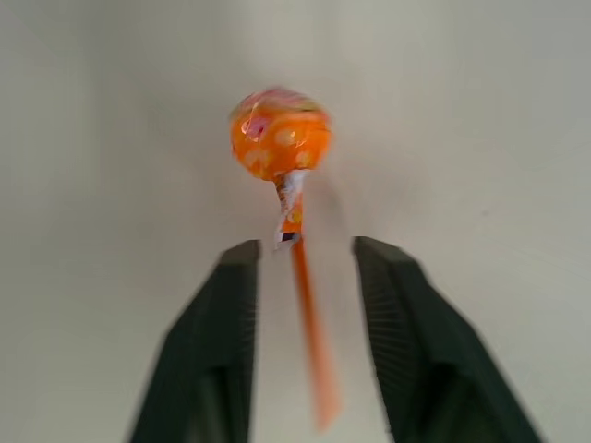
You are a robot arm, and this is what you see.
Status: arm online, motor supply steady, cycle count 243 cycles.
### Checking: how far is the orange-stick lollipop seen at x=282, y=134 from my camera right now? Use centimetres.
9.9 centimetres.

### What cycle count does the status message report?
The status message reports a cycle count of 243 cycles.

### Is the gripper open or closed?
It is open.

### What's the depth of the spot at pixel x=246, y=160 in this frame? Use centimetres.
10.5 centimetres.

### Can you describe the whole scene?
A lollipop in a bright, patterned wrapper lies on a plain, pale surface, with its stick pointing toward the bottom of the photo. Two dark gripper fingers reach in from the bottom edge, one on each side of the stick. Nothing else is clearly visible on the surface.

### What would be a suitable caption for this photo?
A wrapped lollipop lies on a pale surface in front of a gripper's dark fingers.

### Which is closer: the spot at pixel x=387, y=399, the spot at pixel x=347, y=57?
The spot at pixel x=387, y=399.

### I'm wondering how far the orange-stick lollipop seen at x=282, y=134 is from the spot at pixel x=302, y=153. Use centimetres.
0.8 centimetres.

